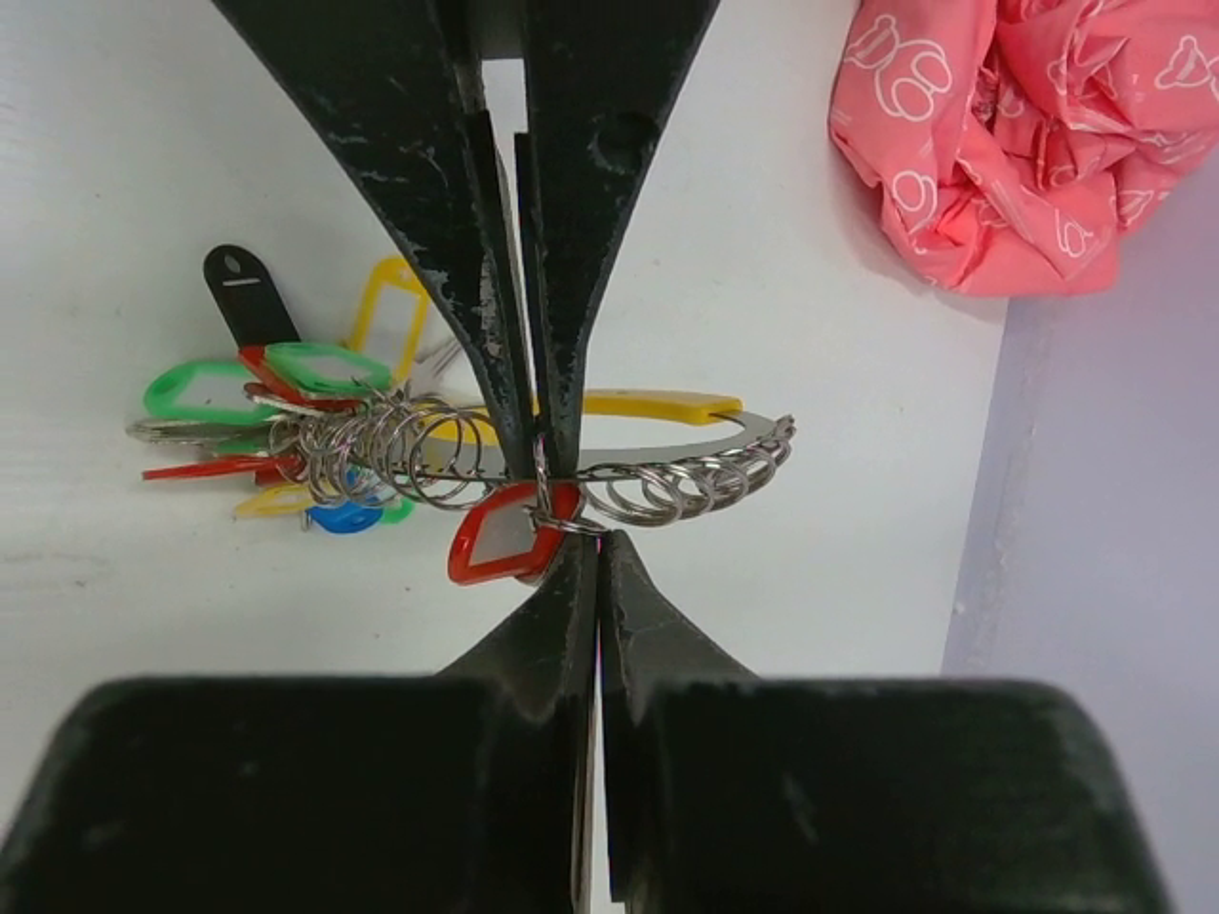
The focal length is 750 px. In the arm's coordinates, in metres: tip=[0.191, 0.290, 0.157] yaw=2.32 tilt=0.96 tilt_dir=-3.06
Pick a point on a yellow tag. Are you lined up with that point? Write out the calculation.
Yellow tag: pixel (391, 271)
Spot straight below the gripper: (319, 448)
Error right in the picture ~ 0.029 m
Error up in the picture ~ 0.060 m
Picture right, in the arm's axes = (cos(yaw), sin(yaw)) = (cos(2.32), sin(2.32)) = (-0.681, 0.732)
Picture up, in the arm's axes = (-sin(yaw), cos(yaw)) = (-0.732, -0.681)
Move = error right * picture right + error up * picture up = 0.029 * (-0.681, 0.732) + 0.060 * (-0.732, -0.681) = (-0.064, -0.020) m
Goal = tip + move = (0.191, 0.290) + (-0.064, -0.020) = (0.127, 0.270) m
Distance to move = sqrt((-0.064)**2 + (-0.020)**2) = 0.067 m
Lined up (within 0.02 m)? 0.067 >= 0.02, so no
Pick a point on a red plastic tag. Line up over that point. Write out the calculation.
Red plastic tag: pixel (498, 543)
Spot straight below the gripper: (319, 448)
Error right in the picture ~ -0.010 m, after correcting for the viewing angle (in raw pixels, the point is right of the landing spot)
Error up in the picture ~ -0.003 m
Picture right, in the arm's axes = (cos(yaw), sin(yaw)) = (cos(2.32), sin(2.32)) = (-0.681, 0.732)
Picture up, in the arm's axes = (-sin(yaw), cos(yaw)) = (-0.732, -0.681)
Move = error right * picture right + error up * picture up = -0.010 * (-0.681, 0.732) + (-0.003) * (-0.732, -0.681) = (0.009, -0.005) m
Goal = tip + move = (0.191, 0.290) + (0.009, -0.005) = (0.200, 0.285) m
Distance to move = sqrt(0.009**2 + (-0.005)**2) = 0.010 m
Lined up before moving (within 0.02 m)? 0.010 < 0.02, so yes
